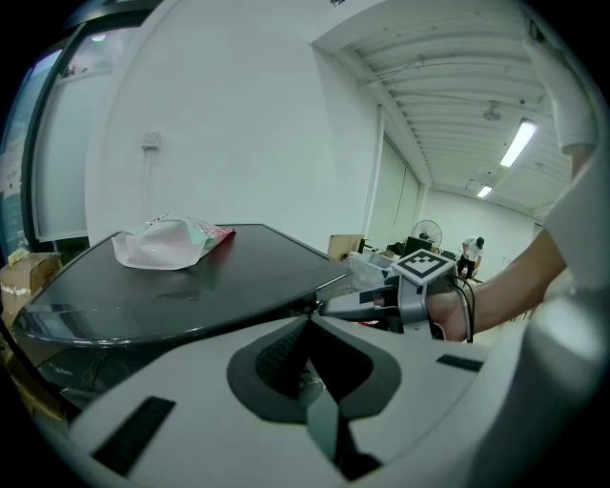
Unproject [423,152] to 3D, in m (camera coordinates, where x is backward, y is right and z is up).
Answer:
(-2.063, 2.369, 1.866)

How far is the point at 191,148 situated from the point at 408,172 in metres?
3.717

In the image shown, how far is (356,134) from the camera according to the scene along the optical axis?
1183 millimetres

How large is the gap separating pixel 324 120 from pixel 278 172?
625 millimetres

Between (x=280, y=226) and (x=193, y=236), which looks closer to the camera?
(x=193, y=236)

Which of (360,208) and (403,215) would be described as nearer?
(360,208)

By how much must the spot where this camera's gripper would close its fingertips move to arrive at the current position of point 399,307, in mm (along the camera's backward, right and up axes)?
(-18, 92, -12)

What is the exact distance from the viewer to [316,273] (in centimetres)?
24.7

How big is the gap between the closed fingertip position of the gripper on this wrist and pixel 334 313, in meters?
0.077

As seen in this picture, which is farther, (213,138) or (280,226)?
(280,226)

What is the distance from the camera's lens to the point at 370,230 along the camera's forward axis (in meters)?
2.035

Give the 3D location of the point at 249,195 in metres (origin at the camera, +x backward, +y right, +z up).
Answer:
(-0.805, -0.338, 0.304)

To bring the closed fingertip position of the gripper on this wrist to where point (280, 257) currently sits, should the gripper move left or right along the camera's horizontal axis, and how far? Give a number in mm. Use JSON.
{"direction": "left", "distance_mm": 60}

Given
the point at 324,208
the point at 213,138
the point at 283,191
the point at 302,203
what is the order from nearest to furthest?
the point at 213,138
the point at 283,191
the point at 302,203
the point at 324,208

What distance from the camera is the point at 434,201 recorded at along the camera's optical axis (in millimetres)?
3244

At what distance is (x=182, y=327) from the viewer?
99mm

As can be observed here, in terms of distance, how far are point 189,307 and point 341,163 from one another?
1407 millimetres

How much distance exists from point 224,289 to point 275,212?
2.728ft

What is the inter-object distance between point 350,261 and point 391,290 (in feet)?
4.420

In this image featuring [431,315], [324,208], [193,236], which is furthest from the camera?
[324,208]

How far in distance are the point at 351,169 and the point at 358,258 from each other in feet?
2.970

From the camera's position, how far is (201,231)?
0.214 meters

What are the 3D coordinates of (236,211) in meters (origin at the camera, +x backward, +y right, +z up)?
(-0.789, -0.406, 0.208)

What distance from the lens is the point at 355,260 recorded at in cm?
140.1

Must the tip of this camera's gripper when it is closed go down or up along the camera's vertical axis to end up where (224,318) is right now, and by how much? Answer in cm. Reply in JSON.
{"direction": "down", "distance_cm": 2.0}

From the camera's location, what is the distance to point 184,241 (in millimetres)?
183

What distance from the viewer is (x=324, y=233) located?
1.297 meters
